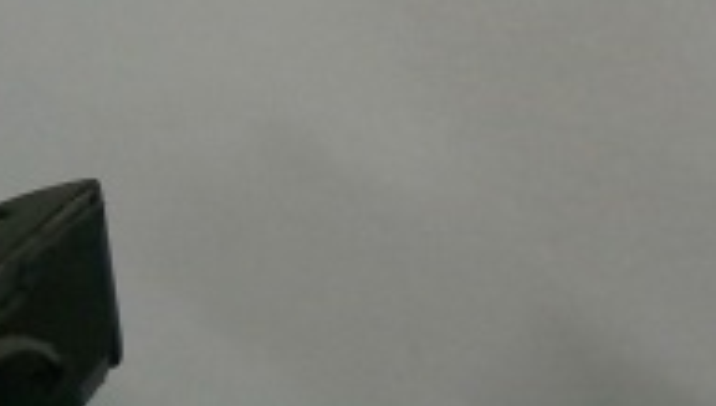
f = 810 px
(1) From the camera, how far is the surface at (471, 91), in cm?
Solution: 17.2 centimeters
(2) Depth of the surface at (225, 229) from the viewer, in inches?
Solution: 6.7 inches
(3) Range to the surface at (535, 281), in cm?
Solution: 15.3 centimeters
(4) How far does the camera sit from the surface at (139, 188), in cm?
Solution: 17.6 centimeters
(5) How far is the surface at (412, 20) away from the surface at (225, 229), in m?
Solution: 0.062 meters
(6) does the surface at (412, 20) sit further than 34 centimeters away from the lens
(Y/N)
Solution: N
